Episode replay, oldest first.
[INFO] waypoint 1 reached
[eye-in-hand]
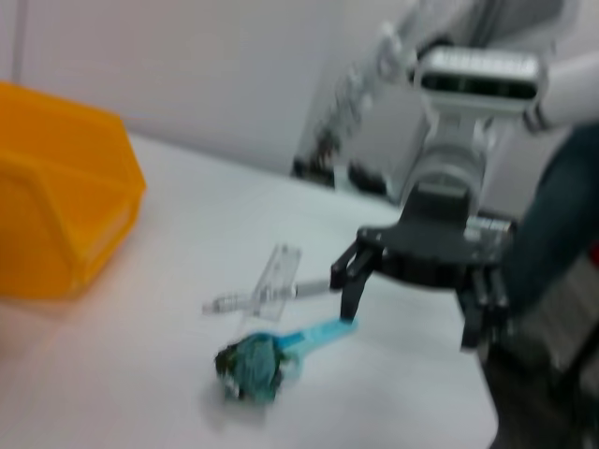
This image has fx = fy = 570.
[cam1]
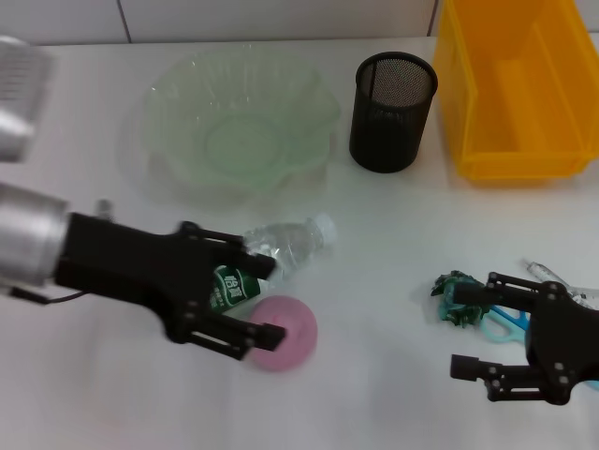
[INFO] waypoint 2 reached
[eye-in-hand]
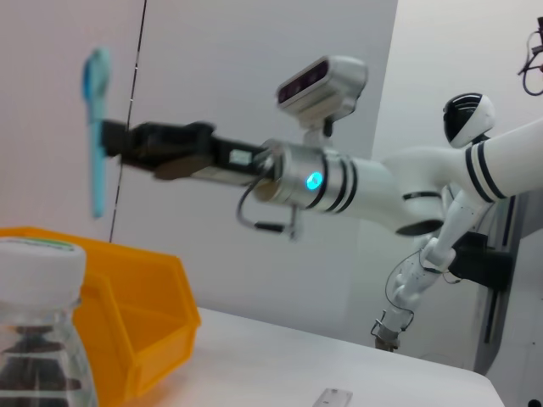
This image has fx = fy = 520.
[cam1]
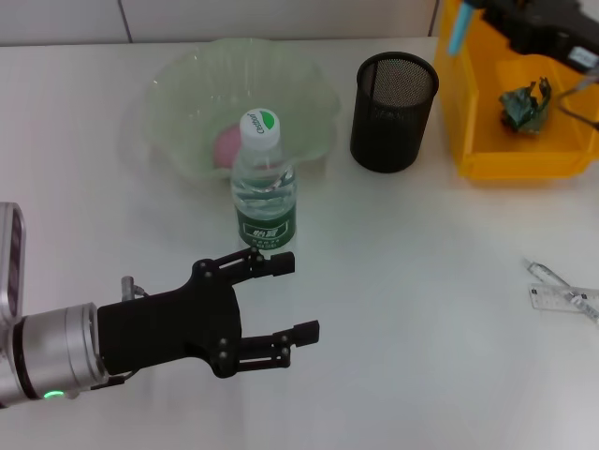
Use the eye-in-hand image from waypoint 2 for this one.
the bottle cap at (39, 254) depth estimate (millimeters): 167
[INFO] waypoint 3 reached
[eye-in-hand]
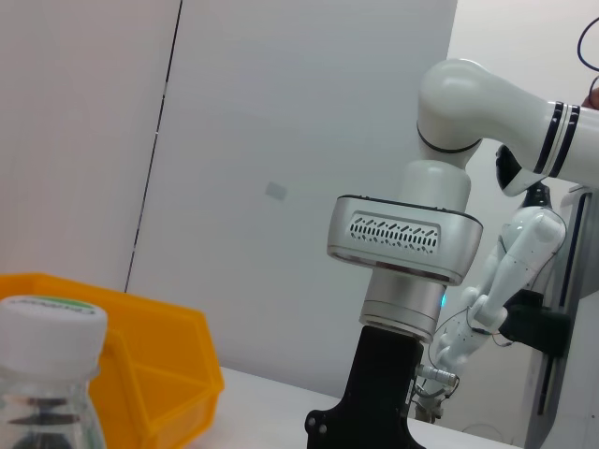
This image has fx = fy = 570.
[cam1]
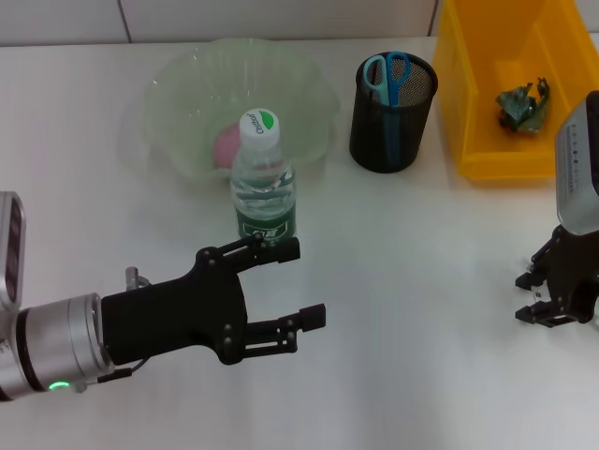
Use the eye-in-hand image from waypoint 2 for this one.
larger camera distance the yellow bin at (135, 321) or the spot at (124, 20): spot at (124, 20)
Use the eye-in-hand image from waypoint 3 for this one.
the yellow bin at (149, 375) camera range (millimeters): 521
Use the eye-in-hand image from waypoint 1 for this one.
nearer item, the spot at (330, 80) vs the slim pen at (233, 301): slim pen at (233, 301)
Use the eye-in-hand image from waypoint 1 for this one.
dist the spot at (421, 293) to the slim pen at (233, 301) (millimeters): 214
